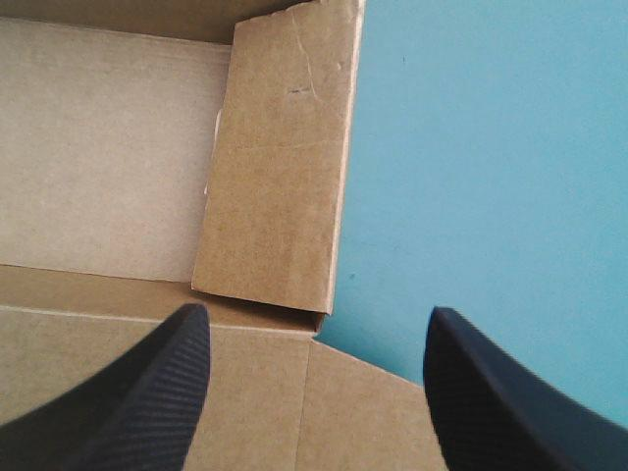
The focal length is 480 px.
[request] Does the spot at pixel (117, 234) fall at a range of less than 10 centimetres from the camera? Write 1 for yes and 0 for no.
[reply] 0
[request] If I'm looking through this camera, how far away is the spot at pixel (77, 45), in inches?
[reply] I'd say 13.9 inches.
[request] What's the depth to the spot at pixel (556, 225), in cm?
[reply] Roughly 36.5 centimetres from the viewpoint.
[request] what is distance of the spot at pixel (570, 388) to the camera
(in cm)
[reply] Maybe 34.5 centimetres.
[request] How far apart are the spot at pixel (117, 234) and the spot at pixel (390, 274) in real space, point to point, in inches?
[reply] It's about 7.6 inches.
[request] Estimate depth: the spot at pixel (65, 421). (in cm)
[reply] The camera is 7.0 centimetres from the spot at pixel (65, 421).
